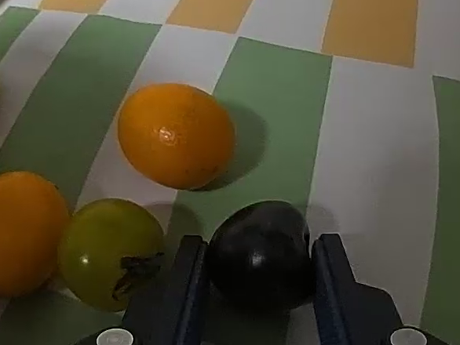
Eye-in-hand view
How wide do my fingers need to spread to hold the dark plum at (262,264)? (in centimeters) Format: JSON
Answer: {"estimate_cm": 2.4}
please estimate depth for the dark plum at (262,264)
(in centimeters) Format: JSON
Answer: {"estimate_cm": 10.6}
